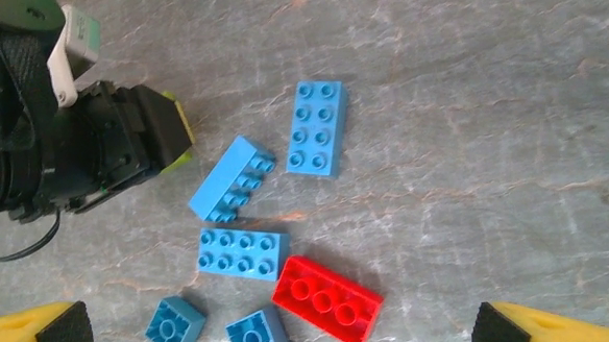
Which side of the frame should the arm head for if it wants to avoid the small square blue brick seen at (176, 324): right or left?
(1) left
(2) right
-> (2) right
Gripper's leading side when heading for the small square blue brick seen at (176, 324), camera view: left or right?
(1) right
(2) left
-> (2) left
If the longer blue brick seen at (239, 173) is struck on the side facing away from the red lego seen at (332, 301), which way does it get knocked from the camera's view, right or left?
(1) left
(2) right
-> (2) right
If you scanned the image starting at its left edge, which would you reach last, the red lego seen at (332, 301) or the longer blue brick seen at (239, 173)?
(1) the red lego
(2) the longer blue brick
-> (1) the red lego
